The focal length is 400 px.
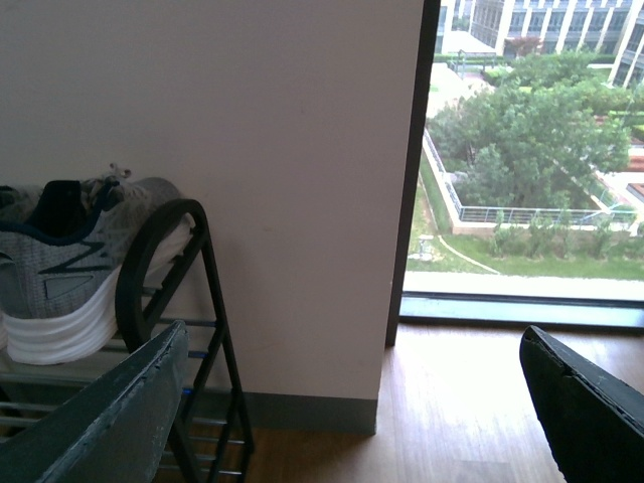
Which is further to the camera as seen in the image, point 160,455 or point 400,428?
point 400,428

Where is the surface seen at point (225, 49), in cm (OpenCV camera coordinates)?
(-10.6, -21.7, 43.9)

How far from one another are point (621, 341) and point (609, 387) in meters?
1.22

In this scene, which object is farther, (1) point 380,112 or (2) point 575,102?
(2) point 575,102

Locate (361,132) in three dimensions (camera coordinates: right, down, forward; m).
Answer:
(0.048, -0.138, 0.484)

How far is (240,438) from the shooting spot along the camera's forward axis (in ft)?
2.69

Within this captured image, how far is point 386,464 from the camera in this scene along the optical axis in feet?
2.58

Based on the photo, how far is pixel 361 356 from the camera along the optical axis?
706mm

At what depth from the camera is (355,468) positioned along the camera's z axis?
30.81 inches

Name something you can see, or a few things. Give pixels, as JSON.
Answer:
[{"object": "window", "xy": [523, 151]}]

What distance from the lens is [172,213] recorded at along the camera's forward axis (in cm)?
41.7

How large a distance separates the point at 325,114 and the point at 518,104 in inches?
21.09

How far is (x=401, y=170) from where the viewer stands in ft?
1.67

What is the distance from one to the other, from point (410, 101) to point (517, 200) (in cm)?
58.0

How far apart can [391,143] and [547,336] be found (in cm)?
42.6

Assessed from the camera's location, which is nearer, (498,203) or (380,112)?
(380,112)

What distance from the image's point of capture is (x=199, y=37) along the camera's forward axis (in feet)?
1.42

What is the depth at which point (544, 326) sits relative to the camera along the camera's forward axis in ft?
3.44
